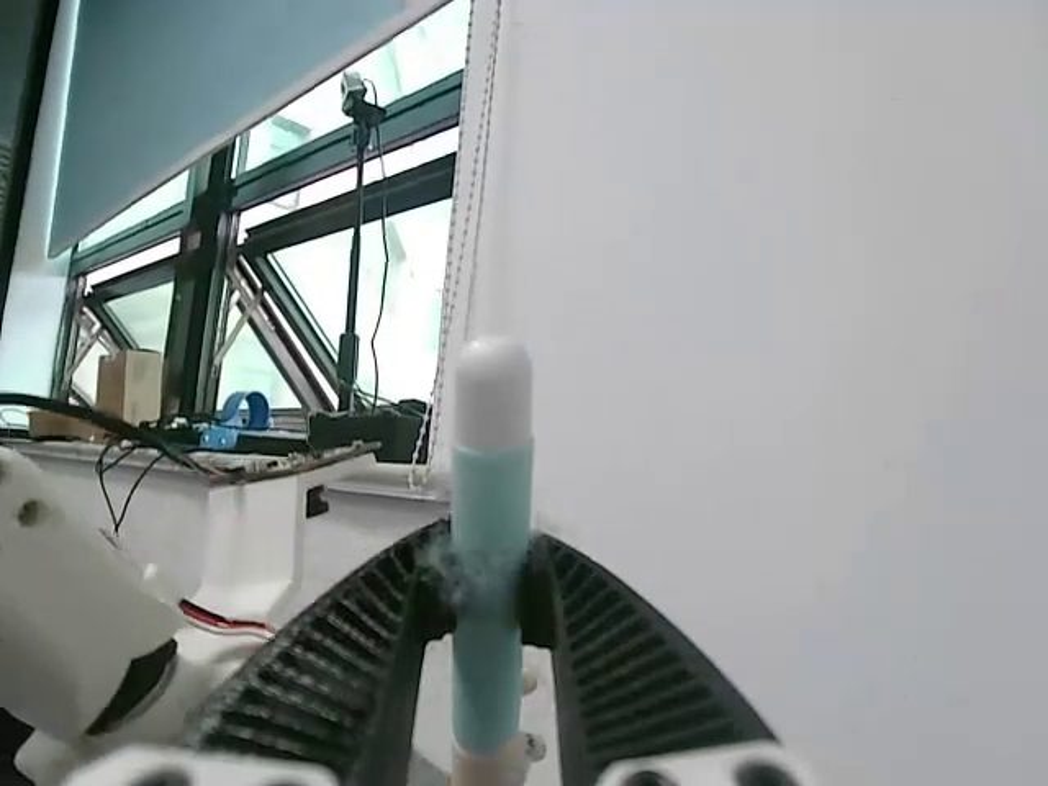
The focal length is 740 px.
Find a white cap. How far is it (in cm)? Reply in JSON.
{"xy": [493, 375], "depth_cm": 11.5}
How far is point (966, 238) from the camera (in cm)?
41.9
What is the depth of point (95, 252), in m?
1.713
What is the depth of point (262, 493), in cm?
21.4
